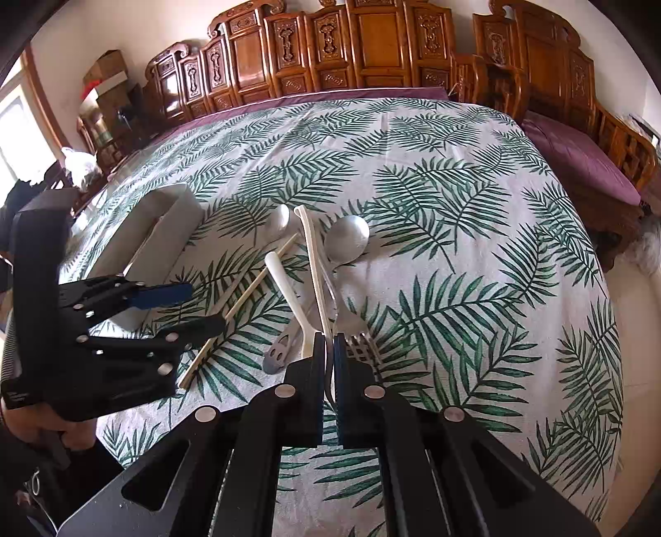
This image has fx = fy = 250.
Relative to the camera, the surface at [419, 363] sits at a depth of 17.3 centimeters.
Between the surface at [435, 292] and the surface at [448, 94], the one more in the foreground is the surface at [435, 292].
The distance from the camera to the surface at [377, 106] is 47.1 centimeters.
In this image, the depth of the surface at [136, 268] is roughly 22.4 centimeters.
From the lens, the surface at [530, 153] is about 30.8 centimeters away.
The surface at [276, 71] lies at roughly 98.4 centimeters from the camera.
